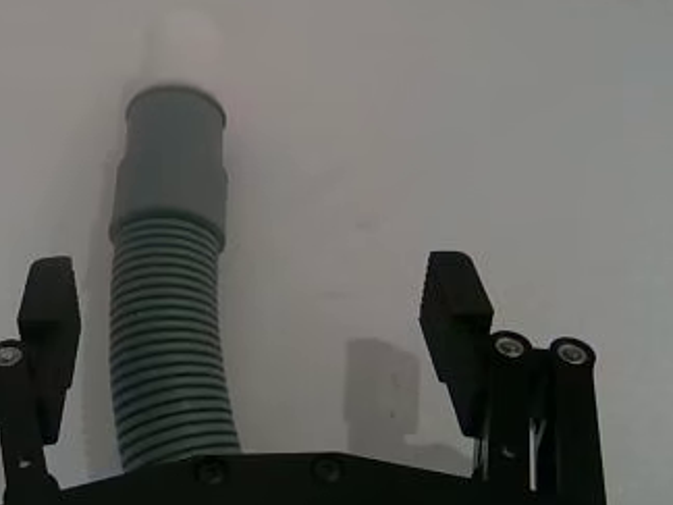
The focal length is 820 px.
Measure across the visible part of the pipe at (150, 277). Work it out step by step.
True size ≈ 2.7 cm
Endpoints: (111, 279), (219, 274)
Size in the image = √((219 - 111)² + (279 - 274)²) = 108 px
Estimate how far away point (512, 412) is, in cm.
13.8
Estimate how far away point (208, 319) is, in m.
0.19
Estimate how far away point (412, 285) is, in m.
0.21
